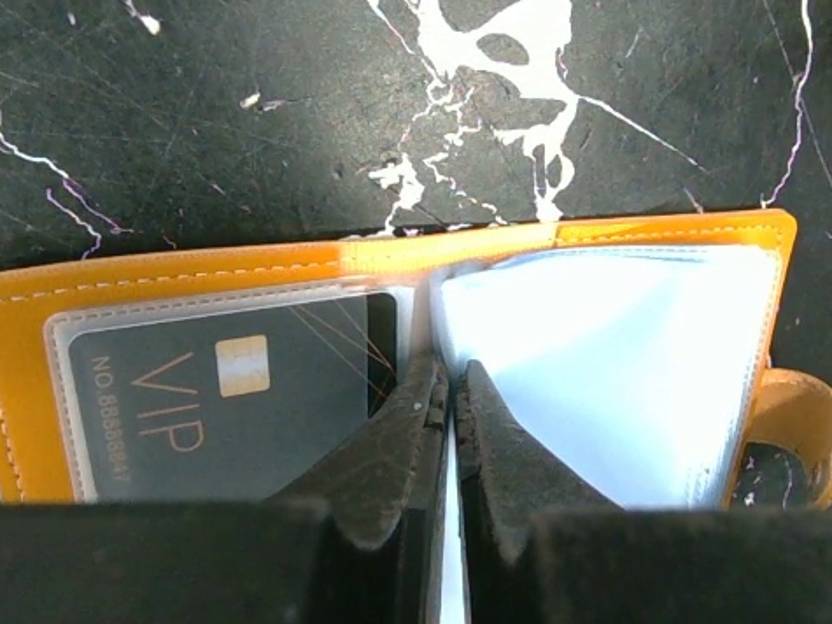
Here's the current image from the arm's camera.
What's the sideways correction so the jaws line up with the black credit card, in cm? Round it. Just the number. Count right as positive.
-4
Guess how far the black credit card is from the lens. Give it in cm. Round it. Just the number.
13
